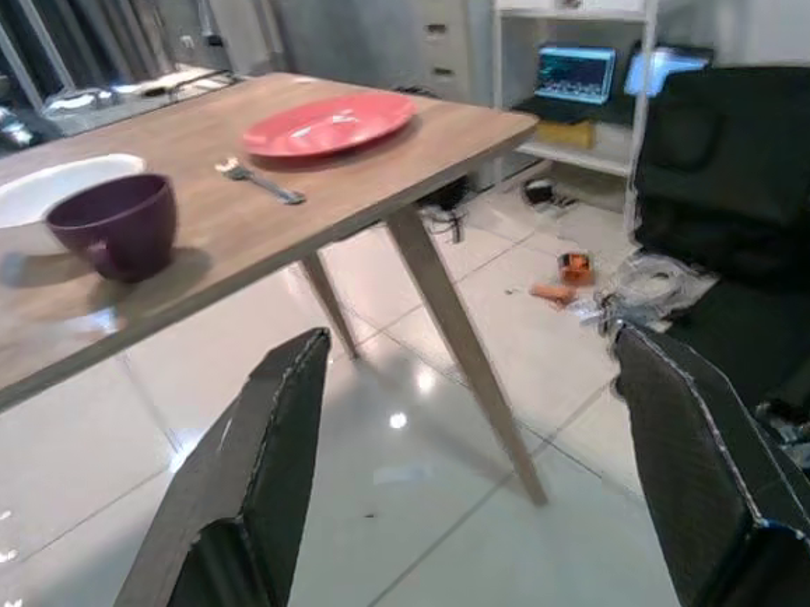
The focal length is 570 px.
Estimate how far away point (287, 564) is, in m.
0.082
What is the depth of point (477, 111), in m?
0.711
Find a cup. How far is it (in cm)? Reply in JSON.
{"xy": [112, 223], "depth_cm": 43.2}
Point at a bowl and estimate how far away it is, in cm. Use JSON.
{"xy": [30, 189], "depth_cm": 60.4}
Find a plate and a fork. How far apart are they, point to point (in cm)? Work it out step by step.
Plate: at (328, 123), depth ≈ 75.2 cm
Fork: at (262, 183), depth ≈ 60.6 cm
Gap across the image ≈ 11.0 cm
Depth gap = 75.2 - 60.6 = 14.6 cm
Distance = √(gap across the image² + depth gap²) = √(11.0² + 14.6²) = 18.3 cm
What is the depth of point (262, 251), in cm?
49.5
